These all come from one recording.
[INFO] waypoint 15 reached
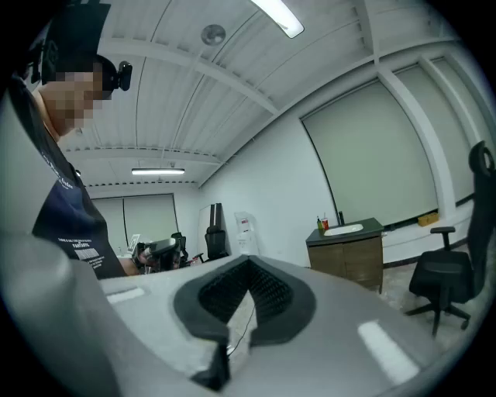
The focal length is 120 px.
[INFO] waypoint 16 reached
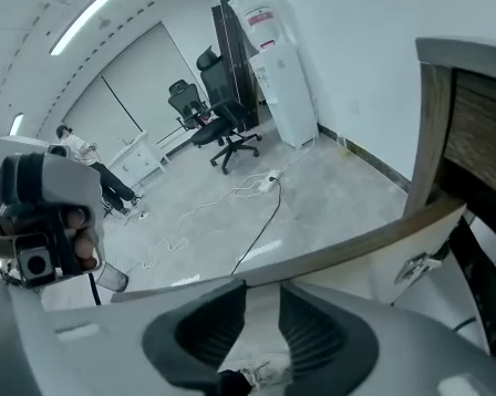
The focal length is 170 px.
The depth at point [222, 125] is one hundred forty-five centimetres.
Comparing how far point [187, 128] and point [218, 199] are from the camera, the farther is point [187, 128].
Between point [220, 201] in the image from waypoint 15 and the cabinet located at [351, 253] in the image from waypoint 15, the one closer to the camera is the cabinet located at [351, 253] in the image from waypoint 15.
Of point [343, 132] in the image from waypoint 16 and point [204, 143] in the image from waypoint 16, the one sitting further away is point [204, 143] in the image from waypoint 16.
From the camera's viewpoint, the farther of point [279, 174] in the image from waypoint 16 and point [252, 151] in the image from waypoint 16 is point [252, 151] in the image from waypoint 16.
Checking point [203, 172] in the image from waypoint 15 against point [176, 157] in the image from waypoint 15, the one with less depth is point [176, 157] in the image from waypoint 15.
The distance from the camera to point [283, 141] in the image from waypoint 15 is one hundred eighty-nine centimetres.
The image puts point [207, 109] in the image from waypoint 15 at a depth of one hundred fifty-seven centimetres.
